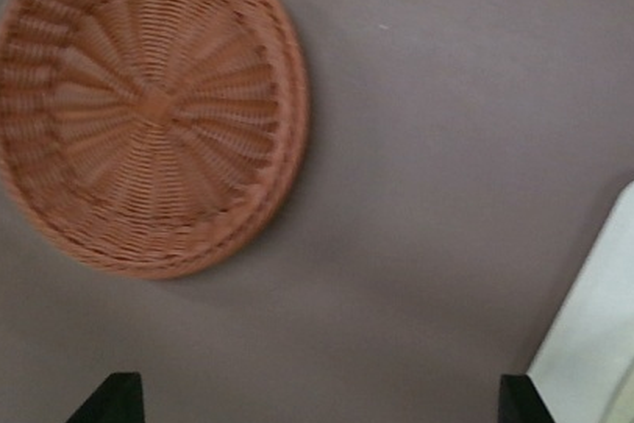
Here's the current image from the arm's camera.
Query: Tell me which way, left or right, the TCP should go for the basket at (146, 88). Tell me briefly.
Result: I'm going with left.
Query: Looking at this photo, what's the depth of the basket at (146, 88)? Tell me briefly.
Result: Estimated at 0.543 m.
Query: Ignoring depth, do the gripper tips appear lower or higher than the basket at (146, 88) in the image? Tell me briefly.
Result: The gripper tips are lower in the image.
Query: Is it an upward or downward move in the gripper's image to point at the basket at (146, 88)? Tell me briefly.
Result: Needs to go up.
